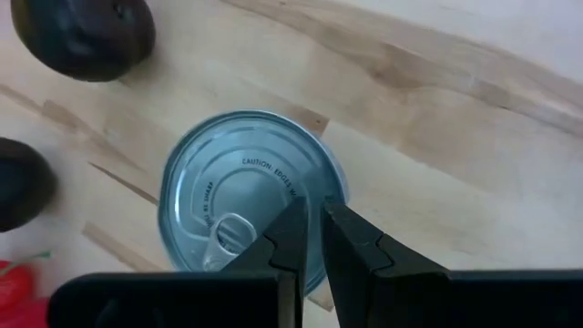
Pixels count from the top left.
farther from camera: the spot at (128, 192) or the spot at (349, 274)?
The spot at (128, 192), it's more distant.
Would you say the spot at (112, 197) sits under 5 inches away from the camera?
No.
Along the viewing direction, how far away is the spot at (148, 32) in inches?
That's 6.1 inches.
Looking at this photo, what's the depth of the spot at (301, 106) in inches?
Depth: 6.0 inches.
Would you say the spot at (15, 121) is behind the spot at (229, 220), depth-wise, from the camera's view?
Yes.
